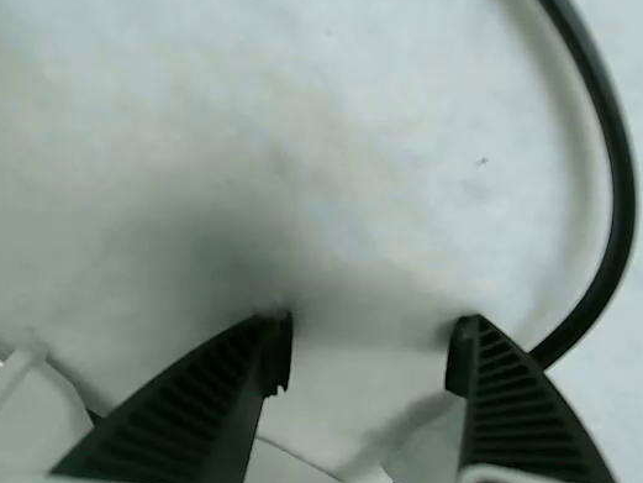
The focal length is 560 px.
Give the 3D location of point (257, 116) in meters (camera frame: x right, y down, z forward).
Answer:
(-0.011, -0.021, 0.093)

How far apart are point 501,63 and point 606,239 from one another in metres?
0.047

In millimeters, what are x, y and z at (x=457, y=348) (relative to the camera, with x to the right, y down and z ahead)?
(30, 24, 125)

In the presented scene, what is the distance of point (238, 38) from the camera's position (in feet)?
0.279

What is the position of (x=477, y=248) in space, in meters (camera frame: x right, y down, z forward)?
(0.032, 0.002, 0.116)

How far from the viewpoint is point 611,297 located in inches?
4.69

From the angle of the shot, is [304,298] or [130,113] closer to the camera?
[130,113]

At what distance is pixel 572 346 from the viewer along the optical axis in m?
0.129

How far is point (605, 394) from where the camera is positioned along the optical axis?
14.7cm

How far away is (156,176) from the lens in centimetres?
10.2

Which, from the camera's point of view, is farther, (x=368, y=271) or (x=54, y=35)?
(x=368, y=271)

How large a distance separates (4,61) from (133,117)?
0.071 ft

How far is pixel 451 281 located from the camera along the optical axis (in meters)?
0.123

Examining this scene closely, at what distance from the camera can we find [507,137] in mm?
96

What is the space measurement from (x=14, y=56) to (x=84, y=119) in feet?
0.045

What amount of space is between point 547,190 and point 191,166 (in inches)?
2.58

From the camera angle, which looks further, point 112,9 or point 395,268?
point 395,268

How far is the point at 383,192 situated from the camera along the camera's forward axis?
104mm

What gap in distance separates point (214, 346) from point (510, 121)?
69 mm

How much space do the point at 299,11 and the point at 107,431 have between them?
7.1 cm

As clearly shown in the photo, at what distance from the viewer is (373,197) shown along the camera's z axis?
0.105 meters
